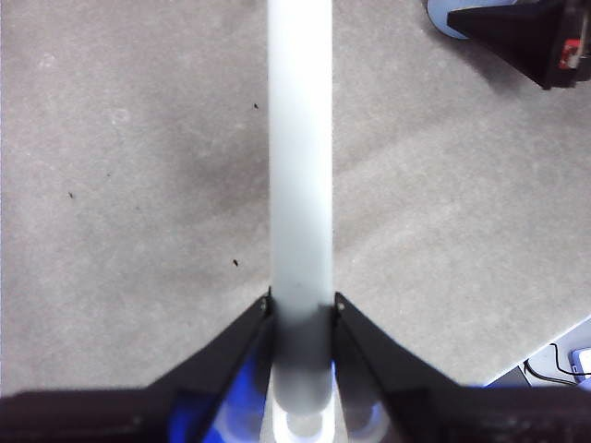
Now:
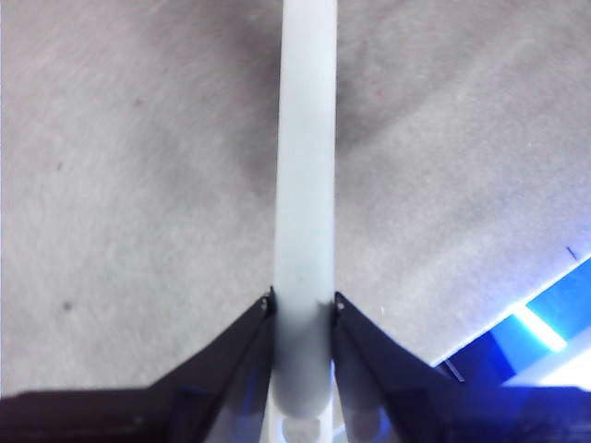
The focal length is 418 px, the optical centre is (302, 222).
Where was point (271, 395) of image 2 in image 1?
moved
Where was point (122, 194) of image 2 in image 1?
[22, 277]
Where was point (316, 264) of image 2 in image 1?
moved
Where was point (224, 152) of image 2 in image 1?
[142, 260]
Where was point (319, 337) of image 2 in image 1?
moved
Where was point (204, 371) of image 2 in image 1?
on the gripper
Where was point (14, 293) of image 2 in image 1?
out of view
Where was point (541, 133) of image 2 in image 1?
[408, 304]
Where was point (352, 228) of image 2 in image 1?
hidden
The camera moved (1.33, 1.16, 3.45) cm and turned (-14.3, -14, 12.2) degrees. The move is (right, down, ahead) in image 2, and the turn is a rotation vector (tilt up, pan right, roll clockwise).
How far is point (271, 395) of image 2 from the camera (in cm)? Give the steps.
In image 1: it moved, so can't triangulate
Depth ~ 11.8 cm
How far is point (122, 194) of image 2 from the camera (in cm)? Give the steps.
In image 1: (22, 277)
Lens distortion: small
Corrected for the turn = (22, 277) rotated by (14.3, 14, -12.2) degrees = (159, 213)
Shift in x = 159 - 122 = 37 px
Pixels from centre = 159 - 302 = -143 px
Depth = (focal length * move right - pixels from centre * move ahead) / shift = (418 * 1.33 - (-143) * 3.45) / 37 = (555.94 - (-493.35)) / 37 = 1049.29 / 37 = 28.4 cm
